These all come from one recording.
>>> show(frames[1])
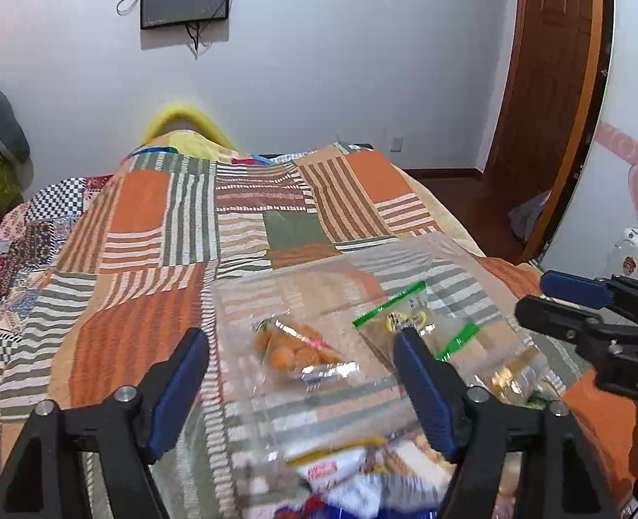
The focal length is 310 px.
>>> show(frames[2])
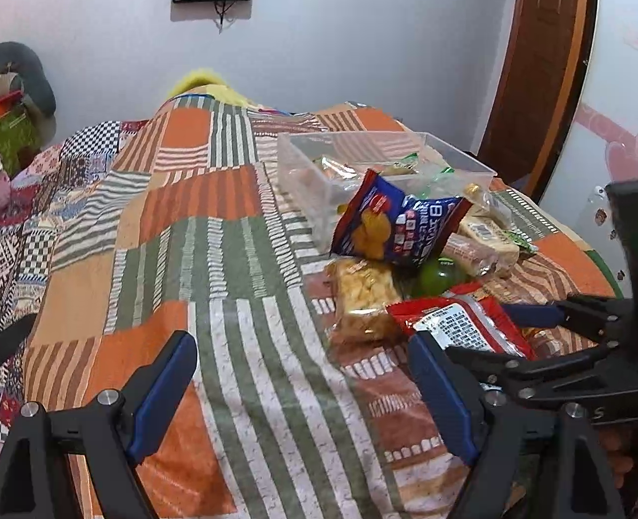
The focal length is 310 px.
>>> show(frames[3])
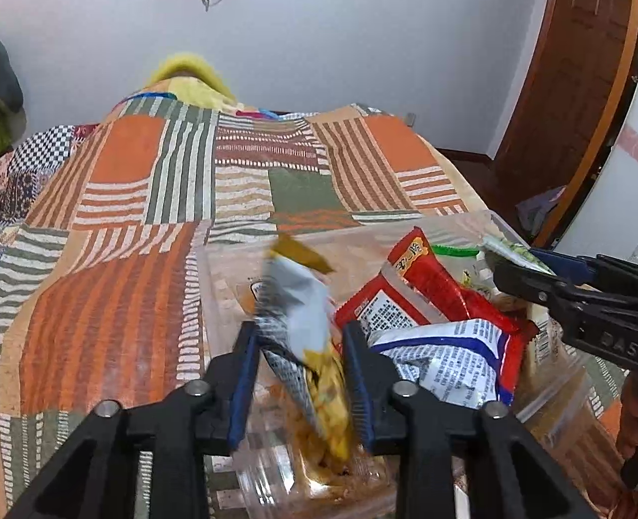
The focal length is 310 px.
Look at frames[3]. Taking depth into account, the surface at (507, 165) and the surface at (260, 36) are 183.1 centimeters apart.
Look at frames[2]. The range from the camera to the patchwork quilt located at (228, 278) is 28.1 centimeters.
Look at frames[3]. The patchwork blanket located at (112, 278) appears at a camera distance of 24.4 centimeters.
